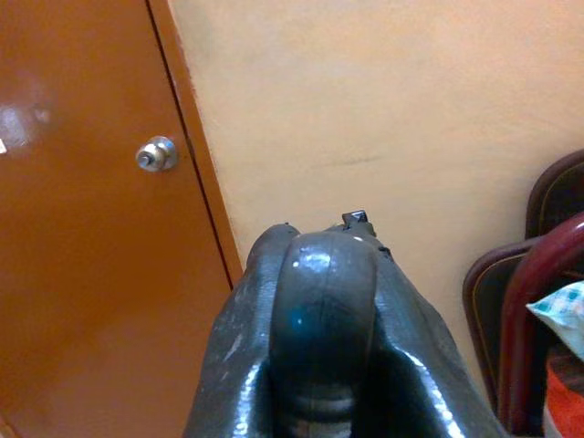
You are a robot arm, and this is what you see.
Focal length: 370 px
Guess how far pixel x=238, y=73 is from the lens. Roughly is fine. 61 centimeters
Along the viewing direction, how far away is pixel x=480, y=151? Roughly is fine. 61 centimeters
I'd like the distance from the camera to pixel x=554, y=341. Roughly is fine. 55 centimeters
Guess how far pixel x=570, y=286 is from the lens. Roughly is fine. 52 centimeters
